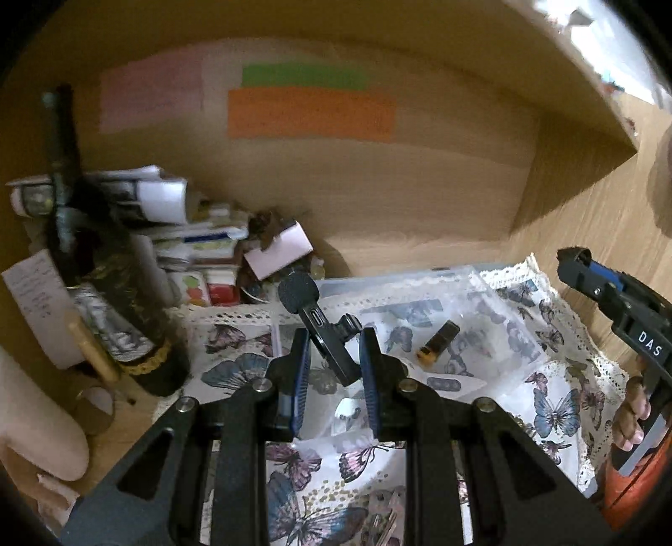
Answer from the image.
Prompt: How far from the camera would you say pixel (178, 369) is? Tell me briefly.
Response: It's about 212 mm away.

Prompt: Which sits further from the lens, pixel (370, 289) or pixel (470, 385)? Tell me briefly.
Response: Pixel (370, 289), I'd say.

Prompt: Give me the range from the camera to pixel (324, 425). Tell me briefly.
Response: Close to 205 mm.

Prompt: Depth-wise, pixel (146, 276) or pixel (416, 184): which comes first? Tell me briefly.
Response: Pixel (146, 276) is closest.

Prompt: depth of pixel (341, 394)
Tell me briefly.
Response: I'd estimate 234 mm.

